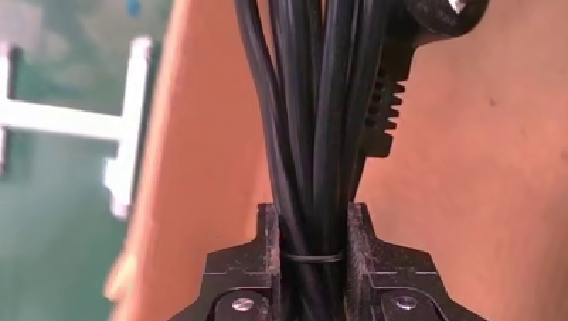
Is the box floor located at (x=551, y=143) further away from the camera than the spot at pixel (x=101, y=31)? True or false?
false
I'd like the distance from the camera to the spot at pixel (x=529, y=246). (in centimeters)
20.0 cm
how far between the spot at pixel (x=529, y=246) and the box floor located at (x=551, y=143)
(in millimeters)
34 mm
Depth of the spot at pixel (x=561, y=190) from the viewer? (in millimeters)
194 mm
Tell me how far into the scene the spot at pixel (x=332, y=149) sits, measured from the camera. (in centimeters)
14.4 cm
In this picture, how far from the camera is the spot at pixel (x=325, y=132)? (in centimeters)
14.3 cm
